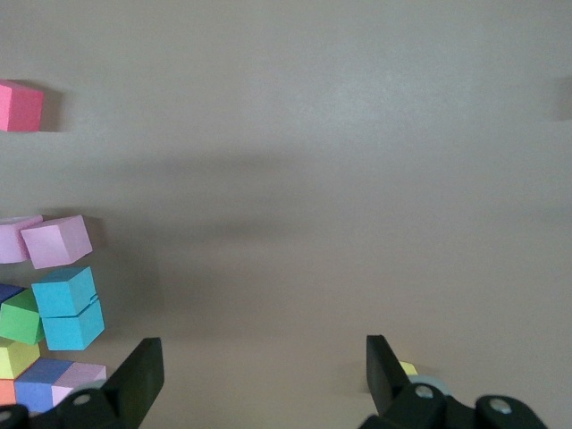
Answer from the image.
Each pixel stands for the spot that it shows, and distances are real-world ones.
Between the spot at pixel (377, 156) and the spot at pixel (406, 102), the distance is 3 in.
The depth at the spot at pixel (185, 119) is 20 in.
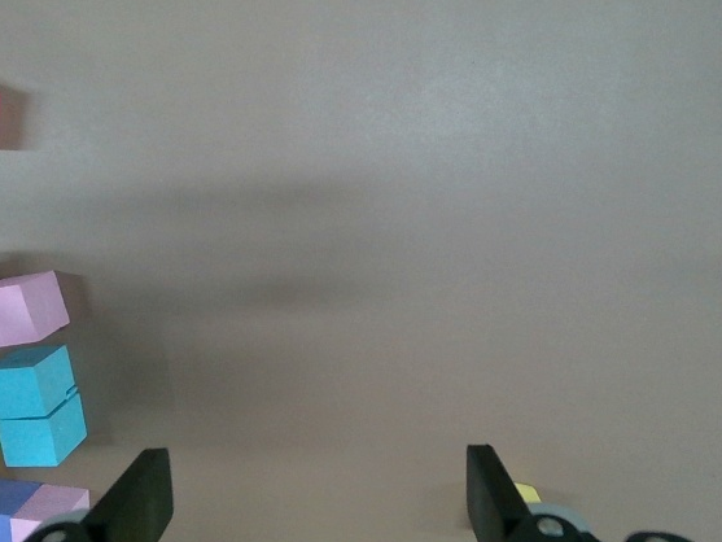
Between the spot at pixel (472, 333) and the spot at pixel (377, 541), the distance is 12 in.
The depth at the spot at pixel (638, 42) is 19 in.
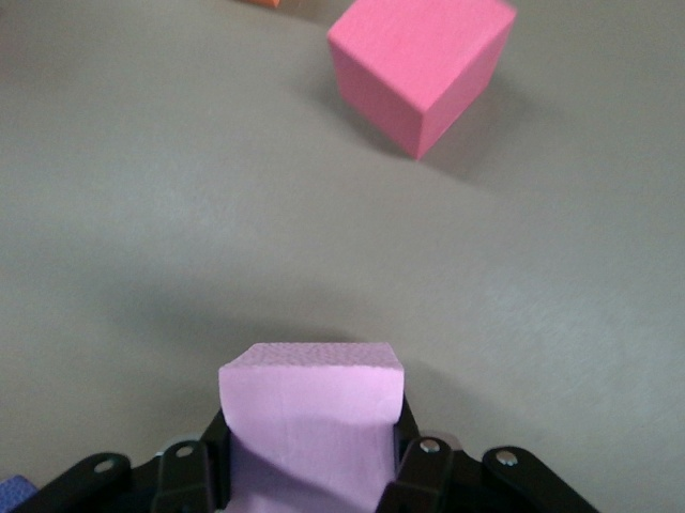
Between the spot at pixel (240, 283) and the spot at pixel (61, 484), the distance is 6 in.
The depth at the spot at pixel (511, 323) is 8 in.
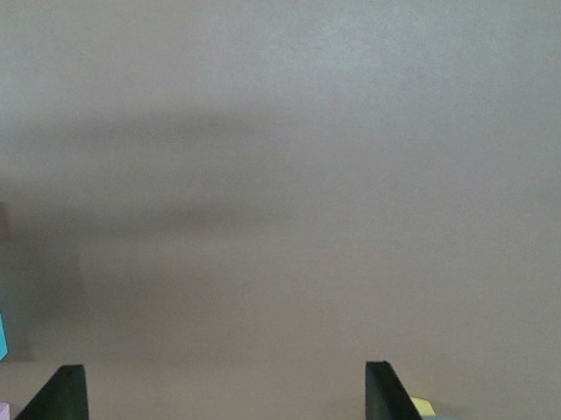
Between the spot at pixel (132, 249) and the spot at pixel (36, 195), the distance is 5 in.
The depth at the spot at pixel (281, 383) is 24 in.
